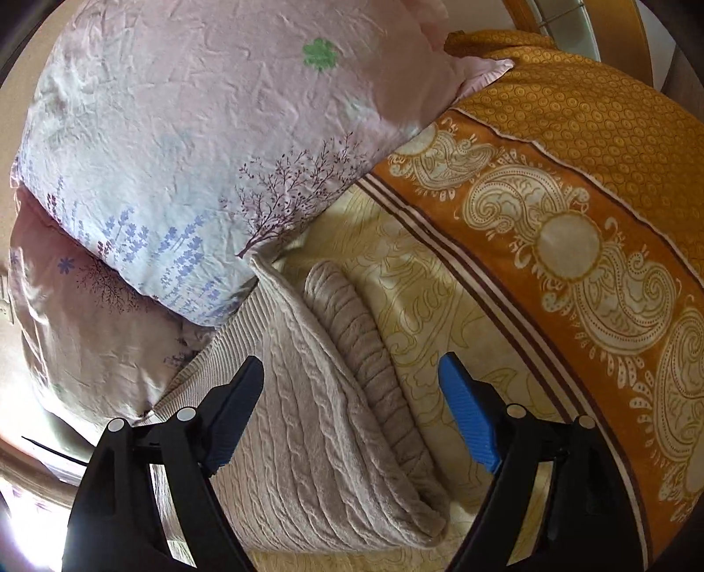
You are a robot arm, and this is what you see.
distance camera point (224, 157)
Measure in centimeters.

15.0 centimeters

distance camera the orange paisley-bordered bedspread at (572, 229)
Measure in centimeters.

10.7 centimeters

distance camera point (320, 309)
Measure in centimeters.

16.4 centimeters

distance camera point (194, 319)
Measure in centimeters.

27.6 centimeters

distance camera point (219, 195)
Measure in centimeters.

17.1 centimeters

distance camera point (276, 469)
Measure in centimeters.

13.6 centimeters

